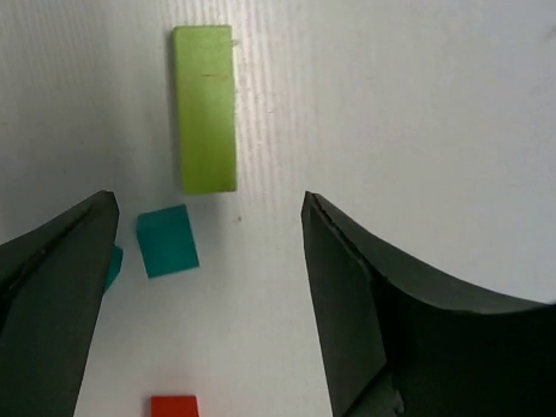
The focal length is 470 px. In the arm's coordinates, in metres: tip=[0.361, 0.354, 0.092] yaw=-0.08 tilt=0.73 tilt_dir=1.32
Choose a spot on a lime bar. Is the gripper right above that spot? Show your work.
Lime bar: pixel (205, 107)
Where the gripper would land: (194, 166)
Offset right in the picture ≈ 0.005 m
Offset up in the picture ≈ 0.025 m
Picture right, in the arm's axes = (cos(yaw), sin(yaw)) = (cos(-0.08), sin(-0.08)) = (0.997, -0.080)
Picture up, in the arm's axes = (-sin(yaw), cos(yaw)) = (0.080, 0.997)
Move = offset right × picture right + offset up × picture up = 0.005 × (0.997, -0.080) + 0.025 × (0.080, 0.997) = (0.007, 0.025) m
Goal = tip + move = (0.361, 0.354) + (0.007, 0.025) = (0.368, 0.379) m
Length of the move = √(0.007² + 0.025²) = 0.026 m
Lined up (within 0.02 m)? 0.026 ≥ 0.02, so no
